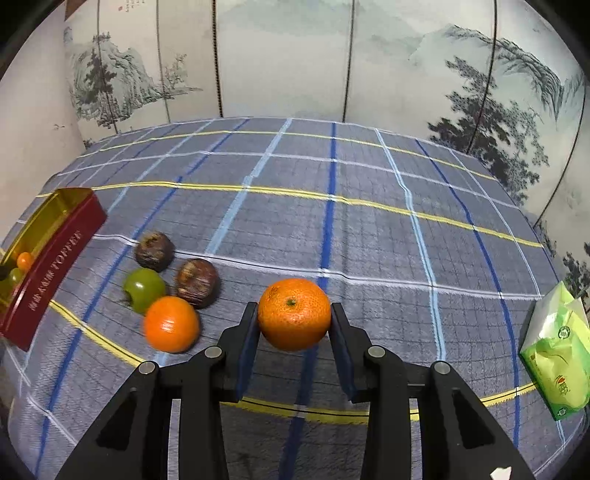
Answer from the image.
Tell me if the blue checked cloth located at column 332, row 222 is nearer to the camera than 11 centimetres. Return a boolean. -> false
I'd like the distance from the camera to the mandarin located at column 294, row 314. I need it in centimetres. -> 10.0 centimetres
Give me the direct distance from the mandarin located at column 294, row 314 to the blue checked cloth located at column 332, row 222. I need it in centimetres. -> 14.8 centimetres
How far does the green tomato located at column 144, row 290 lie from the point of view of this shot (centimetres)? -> 13.9 centimetres
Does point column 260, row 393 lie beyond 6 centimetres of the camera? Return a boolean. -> true
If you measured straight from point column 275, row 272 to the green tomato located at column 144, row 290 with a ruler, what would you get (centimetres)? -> 10.7 centimetres
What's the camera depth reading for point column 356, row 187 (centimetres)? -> 27.7 centimetres
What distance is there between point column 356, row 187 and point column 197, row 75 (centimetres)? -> 93.9 centimetres
